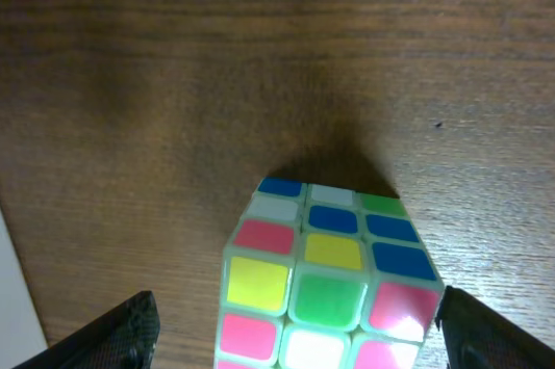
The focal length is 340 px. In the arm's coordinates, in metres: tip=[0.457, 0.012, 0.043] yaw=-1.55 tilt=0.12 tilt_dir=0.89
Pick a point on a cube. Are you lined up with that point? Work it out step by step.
Cube: pixel (333, 286)
Going straight down, the gripper lands at: (289, 309)
Error right in the picture ≈ 0.011 m
Error up in the picture ≈ 0.014 m
Picture right, in the arm's axes = (cos(yaw), sin(yaw)) = (cos(-1.55), sin(-1.55)) = (0.021, -1.000)
Picture up, in the arm's axes = (-sin(yaw), cos(yaw)) = (1.000, 0.021)
Move = error right × picture right + error up × picture up = 0.011 × (0.021, -1.000) + 0.014 × (1.000, 0.021) = (0.014, -0.011) m
New position = tip + move = (0.457, 0.012) + (0.014, -0.011) = (0.471, 0.001) m
Length of the move = √(0.014² + (-0.011)²) = 0.018 m
Lined up (within 0.02 m)? 0.018 < 0.02, so yes
